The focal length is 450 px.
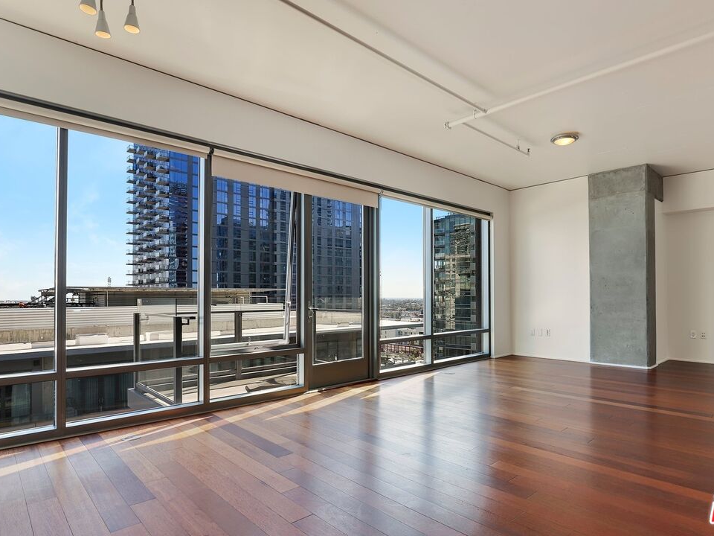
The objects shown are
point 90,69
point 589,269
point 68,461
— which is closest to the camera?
point 68,461

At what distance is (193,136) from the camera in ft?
12.9

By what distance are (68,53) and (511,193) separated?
6.60 m

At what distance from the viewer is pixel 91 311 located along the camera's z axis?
3580 mm

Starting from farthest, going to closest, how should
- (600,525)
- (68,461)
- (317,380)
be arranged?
(317,380) > (68,461) > (600,525)

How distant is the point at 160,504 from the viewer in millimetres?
2351

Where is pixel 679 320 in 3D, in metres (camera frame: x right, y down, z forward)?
(5.02, 0.82, 6.83)

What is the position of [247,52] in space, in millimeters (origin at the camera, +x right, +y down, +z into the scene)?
(-835, -1646, 3448)

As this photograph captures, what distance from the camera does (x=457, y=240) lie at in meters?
7.07

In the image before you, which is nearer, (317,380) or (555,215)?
(317,380)

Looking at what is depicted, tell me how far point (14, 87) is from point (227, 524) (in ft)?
10.3

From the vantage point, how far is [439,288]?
263 inches

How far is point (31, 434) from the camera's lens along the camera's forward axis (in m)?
3.23

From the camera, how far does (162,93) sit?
3.78 meters

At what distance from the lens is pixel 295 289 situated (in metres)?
4.91

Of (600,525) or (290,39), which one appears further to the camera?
(290,39)

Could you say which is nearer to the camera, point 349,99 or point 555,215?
point 349,99

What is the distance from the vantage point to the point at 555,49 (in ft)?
11.0

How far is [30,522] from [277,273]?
2.92 metres

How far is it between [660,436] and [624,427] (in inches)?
10.7

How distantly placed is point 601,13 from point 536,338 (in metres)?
5.48

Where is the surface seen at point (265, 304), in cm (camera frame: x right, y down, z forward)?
(-94, 38, 469)

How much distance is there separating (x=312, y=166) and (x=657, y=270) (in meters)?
5.40
